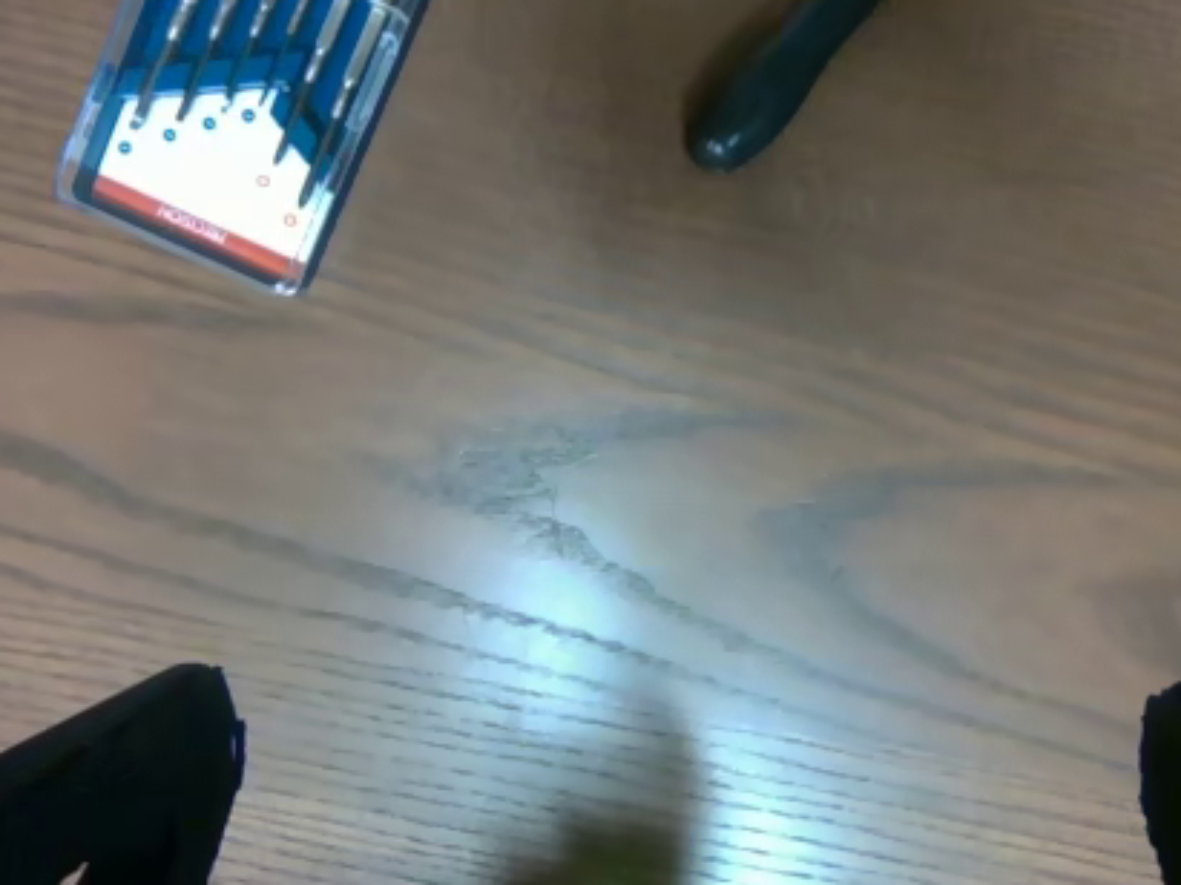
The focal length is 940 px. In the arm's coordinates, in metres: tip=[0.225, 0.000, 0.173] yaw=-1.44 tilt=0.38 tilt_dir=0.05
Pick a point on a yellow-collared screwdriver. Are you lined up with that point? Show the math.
Yellow-collared screwdriver: pixel (757, 102)
Spot straight below the gripper: (672, 458)
Gap right in the image ~ 0.021 m
Gap up in the image ~ 0.101 m
Image right, in the arm's axes = (cos(yaw), sin(yaw)) = (cos(-1.44), sin(-1.44)) = (0.130, -0.991)
Image up, in the arm's axes = (-sin(yaw), cos(yaw)) = (0.991, 0.130)
Move = gap right * image right + gap up * image up = 0.021 * (0.130, -0.991) + 0.101 * (0.991, 0.130) = (0.103, -0.008) m
Target = tip + move = (0.225, 0.000) + (0.103, -0.008) = (0.328, -0.008) m
Length of the move = sqrt(0.103**2 + (-0.008)**2) = 0.103 m
Lined up (within 0.02 m)? 0.103 >= 0.02, so no
